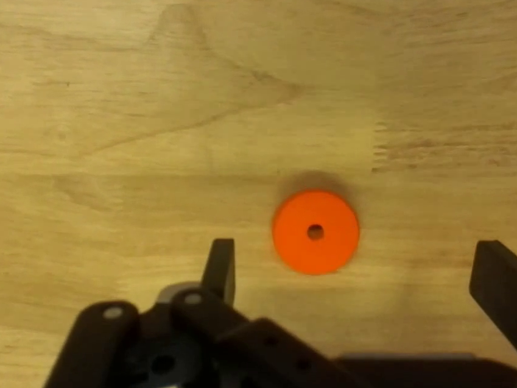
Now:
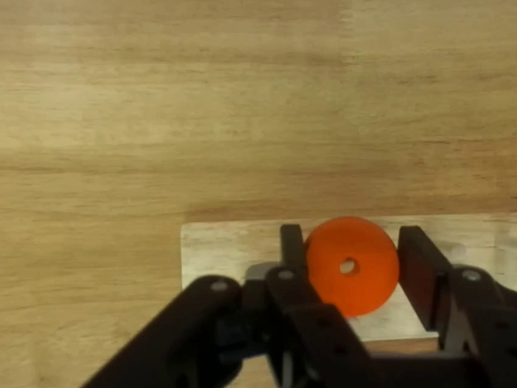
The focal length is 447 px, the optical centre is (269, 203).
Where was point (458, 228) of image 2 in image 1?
out of view
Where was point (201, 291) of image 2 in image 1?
on the gripper
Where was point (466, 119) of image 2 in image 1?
out of view
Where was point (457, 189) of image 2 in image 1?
out of view
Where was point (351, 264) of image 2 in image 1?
moved
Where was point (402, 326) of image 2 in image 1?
out of view
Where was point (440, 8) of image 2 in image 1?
out of view
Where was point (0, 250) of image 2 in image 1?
out of view
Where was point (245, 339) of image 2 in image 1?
on the gripper
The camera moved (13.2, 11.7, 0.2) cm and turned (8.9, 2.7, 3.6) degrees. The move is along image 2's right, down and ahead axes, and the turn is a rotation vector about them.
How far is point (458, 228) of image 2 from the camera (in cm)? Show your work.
Match in image 1: out of view, so can't triangulate
Depth: about 19.5 cm
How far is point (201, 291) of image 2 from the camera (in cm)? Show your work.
Match in image 1: it moves with the camera, so can't triangulate
Depth: about 11.6 cm
